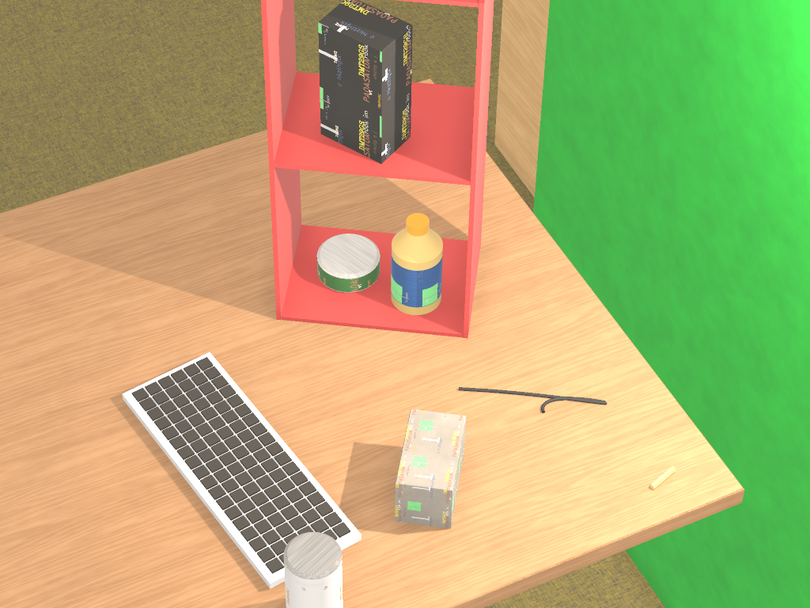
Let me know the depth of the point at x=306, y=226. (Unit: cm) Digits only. 290
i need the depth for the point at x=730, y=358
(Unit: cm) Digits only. 298
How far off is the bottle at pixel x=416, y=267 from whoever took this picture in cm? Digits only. 272
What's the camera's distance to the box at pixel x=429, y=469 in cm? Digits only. 251
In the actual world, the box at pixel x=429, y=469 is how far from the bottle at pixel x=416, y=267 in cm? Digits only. 32
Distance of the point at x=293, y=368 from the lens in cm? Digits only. 272
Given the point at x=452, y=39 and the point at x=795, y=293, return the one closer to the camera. point at x=795, y=293
